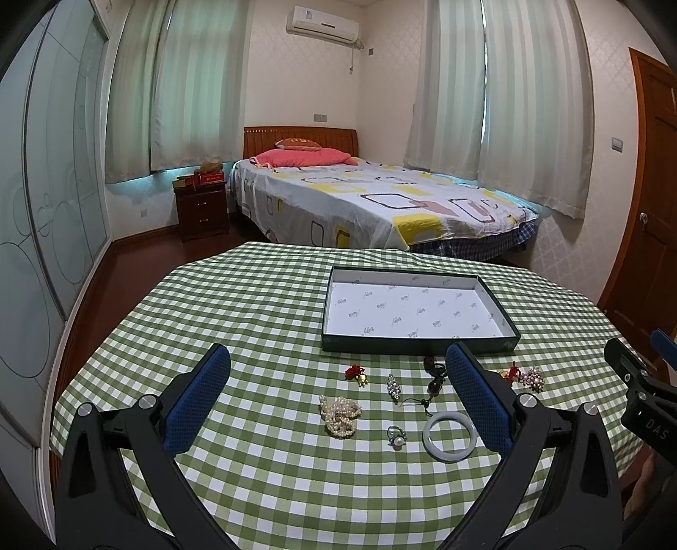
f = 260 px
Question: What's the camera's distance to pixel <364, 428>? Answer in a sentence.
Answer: It's roughly 0.26m from the lens.

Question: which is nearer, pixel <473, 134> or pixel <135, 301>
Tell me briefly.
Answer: Closer: pixel <135, 301>

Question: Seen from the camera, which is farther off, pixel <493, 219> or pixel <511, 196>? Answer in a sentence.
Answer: Pixel <511, 196> is deeper.

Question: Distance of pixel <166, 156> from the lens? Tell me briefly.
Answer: Depth: 1.74m.

